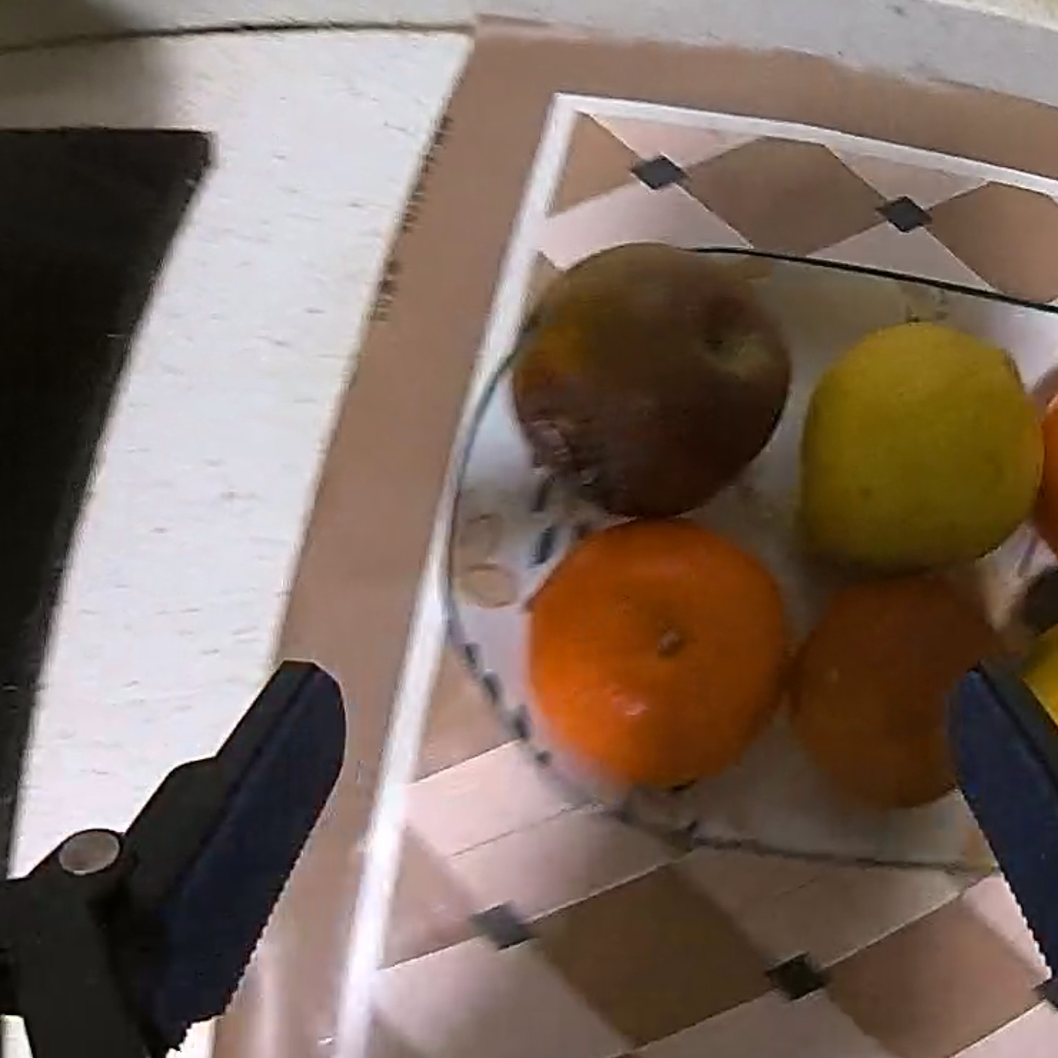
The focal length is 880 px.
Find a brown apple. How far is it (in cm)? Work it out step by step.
Pixel: (651, 381)
Endpoints: (514, 420), (787, 339)
Size in pixels = sqrt((787 - 514)^2 + (420 - 339)^2) = 285 px
Physical size: about 6.7 cm
Depth = focal length * physical size / size in pixels = 880 * 6.7 / 285 = 20.7 cm
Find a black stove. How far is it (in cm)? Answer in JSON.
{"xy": [65, 259], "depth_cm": 28.3}
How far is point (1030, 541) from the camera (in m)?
0.237
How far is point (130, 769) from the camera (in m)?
0.229
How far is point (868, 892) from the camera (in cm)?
21.4
